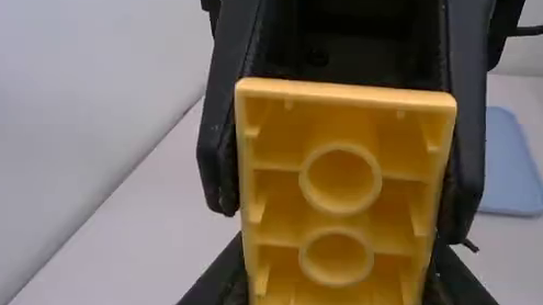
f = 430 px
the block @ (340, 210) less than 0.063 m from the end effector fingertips Yes.
